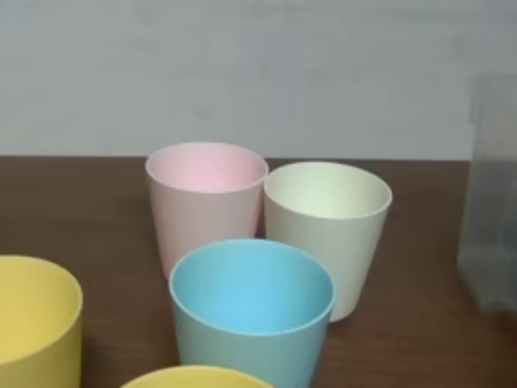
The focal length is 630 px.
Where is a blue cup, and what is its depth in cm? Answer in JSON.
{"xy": [251, 290], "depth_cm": 32.2}
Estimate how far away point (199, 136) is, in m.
0.591
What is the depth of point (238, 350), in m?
0.261
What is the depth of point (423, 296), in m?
0.431
